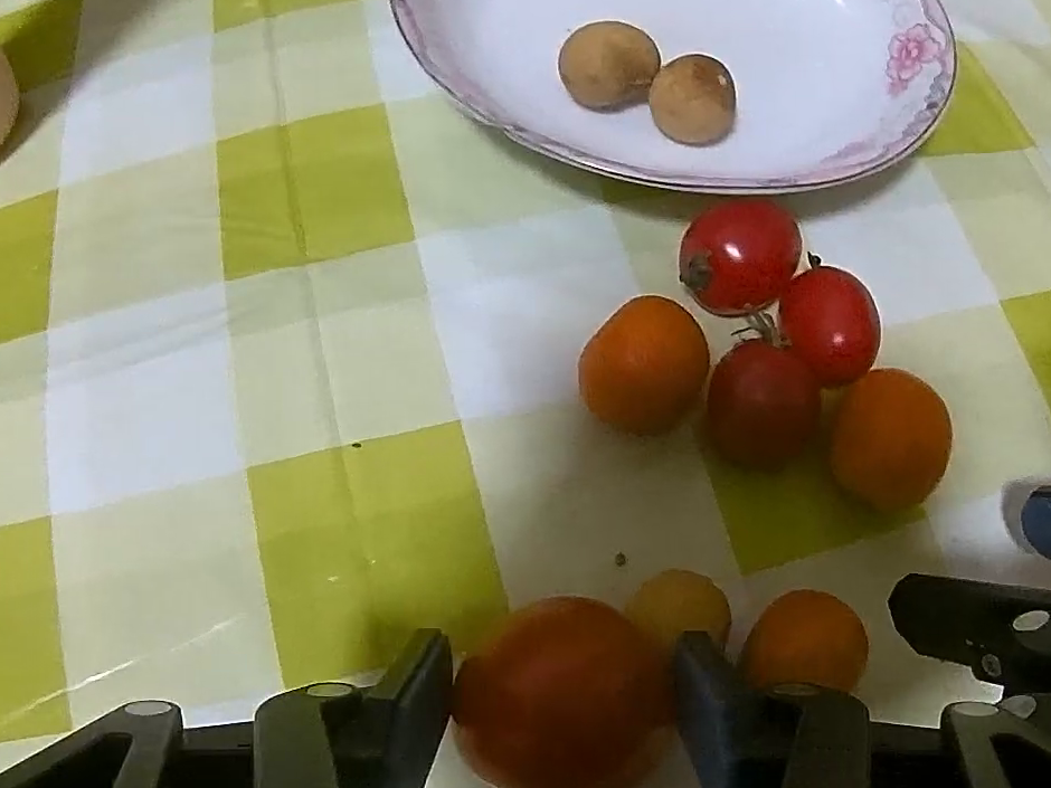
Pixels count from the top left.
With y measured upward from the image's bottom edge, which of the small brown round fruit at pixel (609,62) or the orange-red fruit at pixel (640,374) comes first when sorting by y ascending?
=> the orange-red fruit
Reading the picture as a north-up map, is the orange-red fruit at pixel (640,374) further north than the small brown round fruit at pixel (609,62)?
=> no
